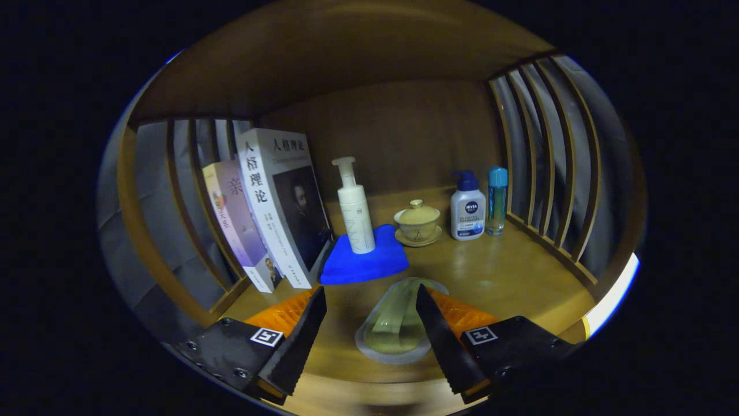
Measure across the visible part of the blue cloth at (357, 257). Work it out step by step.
Actual span ≈ 12.8 cm
Edges: (324, 265), (402, 247)
Span in the image = sqrt((402 - 324)^2 + (265 - 247)^2) = 80 px
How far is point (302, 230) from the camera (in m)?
0.270
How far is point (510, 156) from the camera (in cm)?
29.3
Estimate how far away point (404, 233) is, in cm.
32.4
